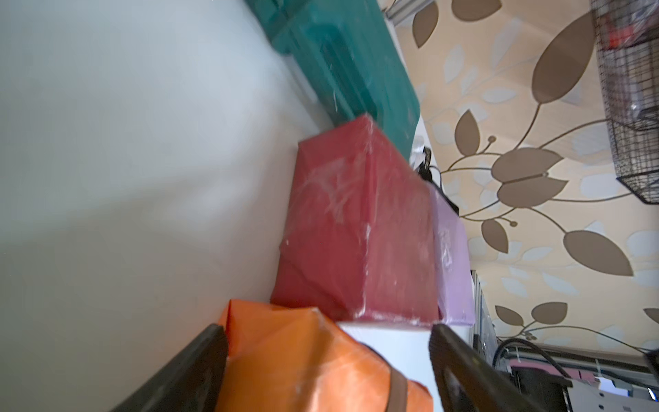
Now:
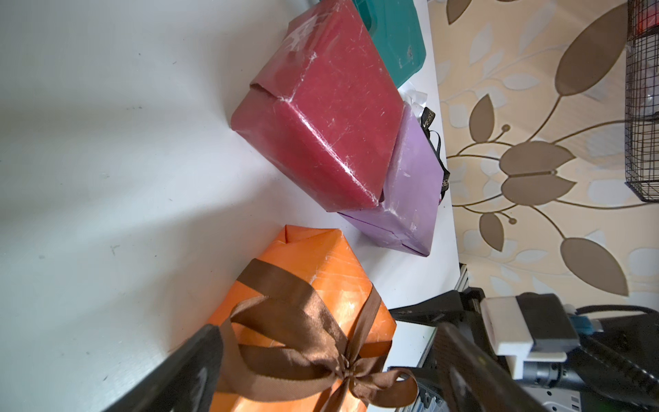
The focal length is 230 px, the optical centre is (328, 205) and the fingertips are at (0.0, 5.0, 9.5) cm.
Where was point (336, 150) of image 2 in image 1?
[404, 315]
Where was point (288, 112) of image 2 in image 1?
[364, 321]
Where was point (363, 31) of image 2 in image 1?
[392, 150]
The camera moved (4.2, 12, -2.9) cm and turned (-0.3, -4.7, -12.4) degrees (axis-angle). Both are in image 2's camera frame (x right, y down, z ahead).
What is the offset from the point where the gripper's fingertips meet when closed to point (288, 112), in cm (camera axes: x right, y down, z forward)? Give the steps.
In image 1: (364, 321)
Lens distortion: small
Without the rotation = (364, 321) rotated by (0.3, 4.7, 12.4) degrees = (357, 328)
Disparity in y = 328 - 112 = 216 px
Pixels from centre = 328 - 205 = 123 px
Depth = (focal length * move down - pixels from centre * move ahead) / disparity = (230 * 12 - 123 * (-2.9)) / 216 = (2760 - (-356.7)) / 216 = 3116.7 / 216 = 14.4 cm
Right of the camera ~ -2.5 cm
Down from the camera ~ -5.5 cm
From the fingertips = (right, down, depth) - fingertips = (-2.5, -5.5, 14.4) - (0.0, 5.0, 9.5) = (-2.5, -10.5, 4.9) cm
Between the fingers? no
